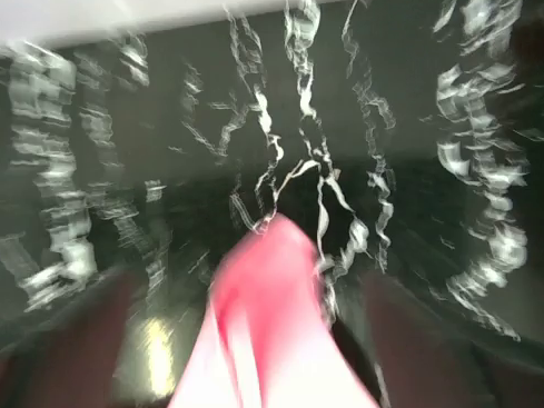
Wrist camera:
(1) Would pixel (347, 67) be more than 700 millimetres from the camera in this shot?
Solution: Nope.
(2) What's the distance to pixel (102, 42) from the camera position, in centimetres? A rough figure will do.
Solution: Its depth is about 34 centimetres.
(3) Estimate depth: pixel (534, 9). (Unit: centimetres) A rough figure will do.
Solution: Pixel (534, 9) sits about 32 centimetres away.
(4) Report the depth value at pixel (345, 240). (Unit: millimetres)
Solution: The camera is 322 millimetres from pixel (345, 240).
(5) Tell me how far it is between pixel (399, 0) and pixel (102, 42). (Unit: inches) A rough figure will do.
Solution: approx 9 inches
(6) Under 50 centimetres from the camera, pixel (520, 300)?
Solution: Yep.
